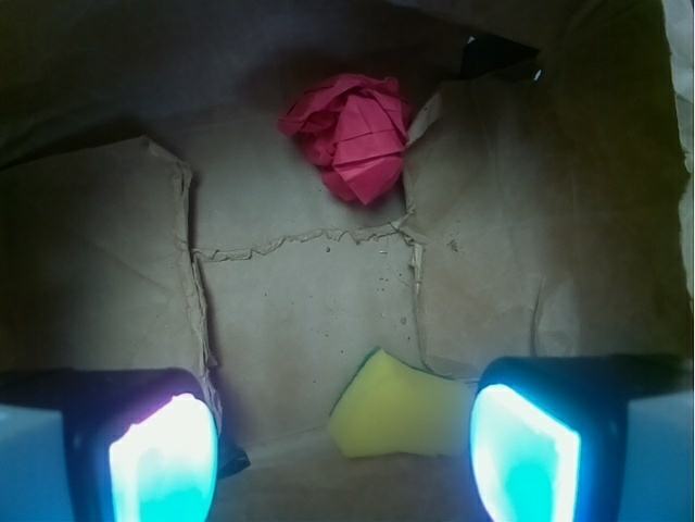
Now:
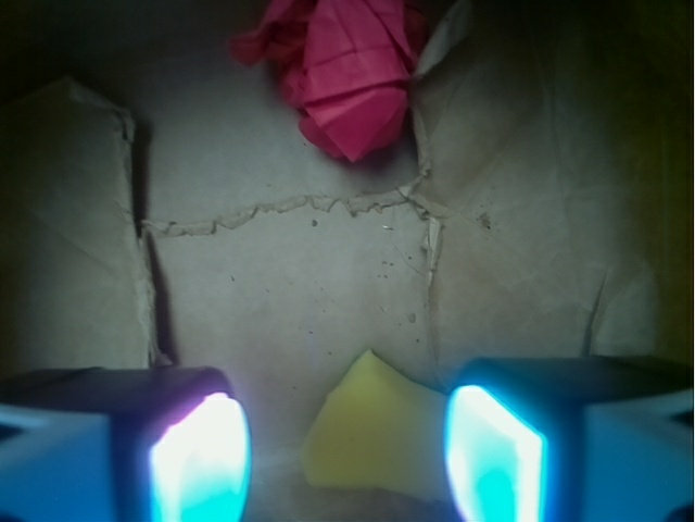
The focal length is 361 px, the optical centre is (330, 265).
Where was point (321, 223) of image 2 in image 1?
[333, 249]
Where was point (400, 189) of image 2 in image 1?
[392, 223]
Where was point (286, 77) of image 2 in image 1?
[313, 144]
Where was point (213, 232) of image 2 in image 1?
[250, 257]
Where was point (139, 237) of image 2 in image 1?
[192, 262]
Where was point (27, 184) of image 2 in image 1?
[89, 218]
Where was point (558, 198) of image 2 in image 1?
[504, 228]
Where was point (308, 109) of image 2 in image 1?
[337, 169]
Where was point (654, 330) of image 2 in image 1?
[578, 317]
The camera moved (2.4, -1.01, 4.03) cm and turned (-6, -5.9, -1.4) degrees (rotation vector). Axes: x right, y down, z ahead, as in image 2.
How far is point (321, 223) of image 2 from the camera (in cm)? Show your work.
In image 1: (333, 249)
Lens distortion: small
With the camera's turn undone = (333, 249) rotated by (6, 5.9, 1.4) degrees = (371, 211)
Parallax in x = 371 - 321 = 50 px
Pixels from centre = 371 - 330 = 41 px
Depth = (focal length * move right - pixels from centre * move ahead) / parallax = (361 * 2.4 - 41 * 4.03) / 50 = (866.4 - 165.23) / 50 = 701.17 / 50 = 14.0 cm
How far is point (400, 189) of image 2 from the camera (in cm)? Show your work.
In image 1: (392, 223)
Lens distortion: small
With the camera's turn undone = (392, 223) rotated by (6, 5.9, 1.4) degrees = (434, 185)
Parallax in x = 434 - 400 = 34 px
Pixels from centre = 434 - 330 = 104 px
Depth = (focal length * move right - pixels from centre * move ahead) / parallax = (361 * 2.4 - 104 * 4.03) / 34 = (866.4 - 419.12) / 34 = 447.28 / 34 = 13.2 cm
